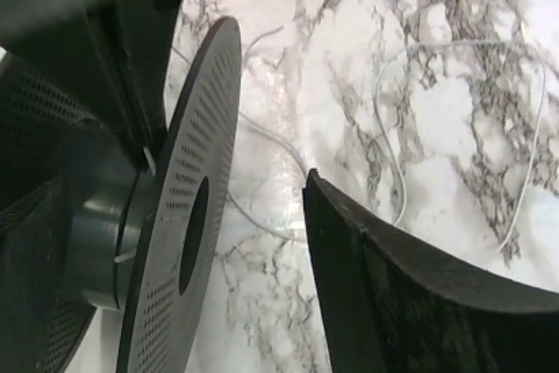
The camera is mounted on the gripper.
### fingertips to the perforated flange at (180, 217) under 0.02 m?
Nope

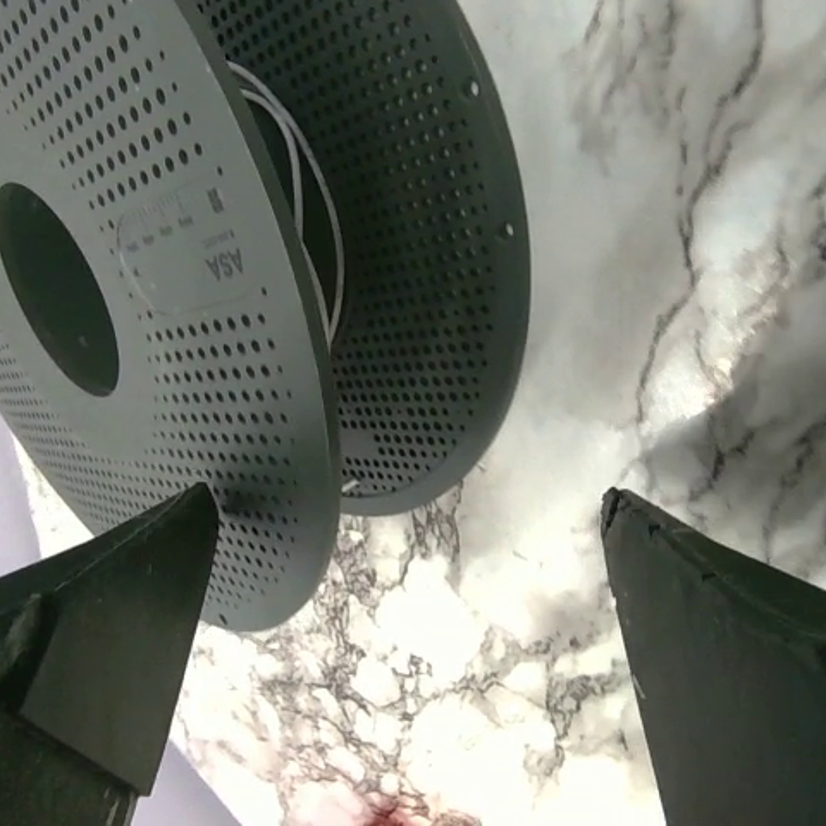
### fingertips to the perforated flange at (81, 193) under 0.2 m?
Yep

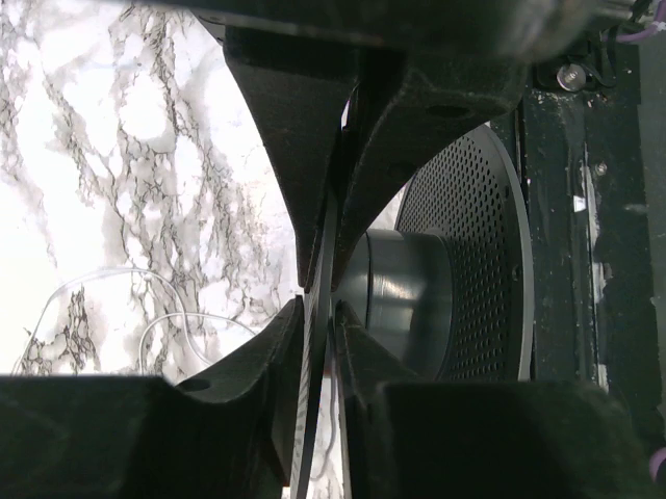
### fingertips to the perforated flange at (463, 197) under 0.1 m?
Yep

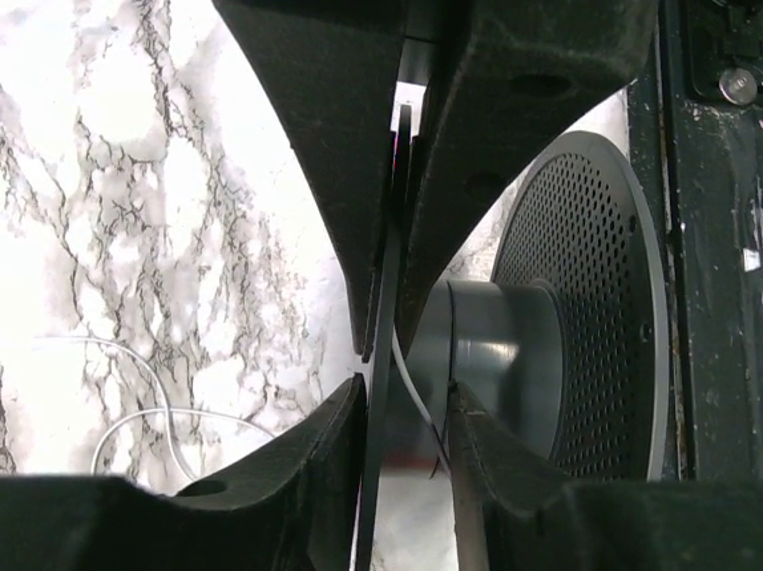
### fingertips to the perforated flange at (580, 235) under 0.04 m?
Nope

